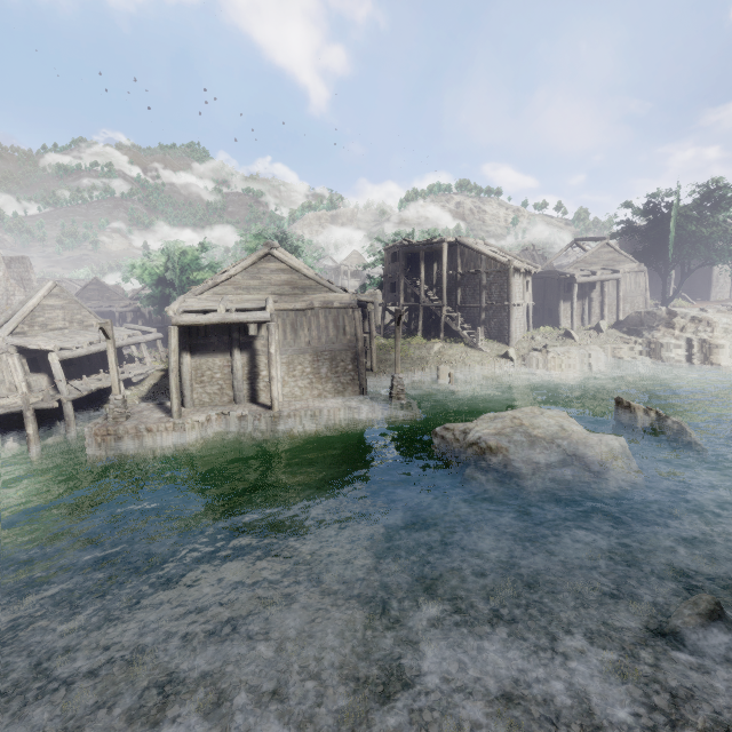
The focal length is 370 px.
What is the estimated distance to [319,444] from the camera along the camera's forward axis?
16.8 m

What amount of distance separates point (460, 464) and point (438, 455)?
5.24ft

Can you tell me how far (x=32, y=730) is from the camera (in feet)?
17.6

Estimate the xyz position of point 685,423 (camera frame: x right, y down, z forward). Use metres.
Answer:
(12.43, 2.25, 14.23)

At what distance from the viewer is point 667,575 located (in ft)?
25.5

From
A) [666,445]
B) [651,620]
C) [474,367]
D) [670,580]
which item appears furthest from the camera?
[474,367]

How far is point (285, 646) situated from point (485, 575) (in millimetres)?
4419

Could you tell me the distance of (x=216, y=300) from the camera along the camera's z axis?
19453 mm

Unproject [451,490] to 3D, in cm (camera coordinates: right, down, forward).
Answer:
(288, 419, 1236)

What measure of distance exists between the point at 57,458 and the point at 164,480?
7.13 meters

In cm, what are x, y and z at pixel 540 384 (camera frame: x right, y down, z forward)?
(1127, 122, 2366)

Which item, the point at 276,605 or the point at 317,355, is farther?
the point at 317,355

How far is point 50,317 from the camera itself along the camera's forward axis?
2225 cm

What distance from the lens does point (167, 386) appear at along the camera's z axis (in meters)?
26.6

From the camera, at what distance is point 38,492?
1404 centimetres

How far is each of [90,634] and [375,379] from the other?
20.4m

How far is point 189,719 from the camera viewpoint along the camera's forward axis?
5.32 meters

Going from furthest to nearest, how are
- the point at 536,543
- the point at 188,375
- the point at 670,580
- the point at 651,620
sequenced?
1. the point at 188,375
2. the point at 536,543
3. the point at 670,580
4. the point at 651,620

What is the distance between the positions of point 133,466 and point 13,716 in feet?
37.3

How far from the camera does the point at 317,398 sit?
838 inches

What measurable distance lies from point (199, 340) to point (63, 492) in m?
8.72

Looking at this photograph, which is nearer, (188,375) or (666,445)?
(666,445)

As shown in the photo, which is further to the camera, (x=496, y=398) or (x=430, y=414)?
(x=496, y=398)
